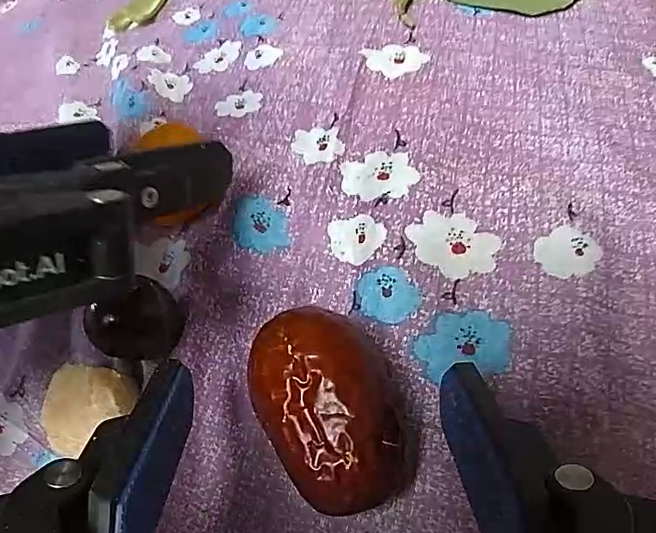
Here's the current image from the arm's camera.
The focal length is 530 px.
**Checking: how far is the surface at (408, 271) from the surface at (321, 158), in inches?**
About 2.2in, straight-line.

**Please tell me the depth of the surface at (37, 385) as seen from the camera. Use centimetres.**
Somewhere near 15.7cm.

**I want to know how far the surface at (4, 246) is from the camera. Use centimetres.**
Approximately 7.9cm.

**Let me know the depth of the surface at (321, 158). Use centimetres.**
It's about 18.3cm away.

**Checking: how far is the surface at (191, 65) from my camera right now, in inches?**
Around 9.4in.

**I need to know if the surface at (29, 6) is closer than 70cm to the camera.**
yes

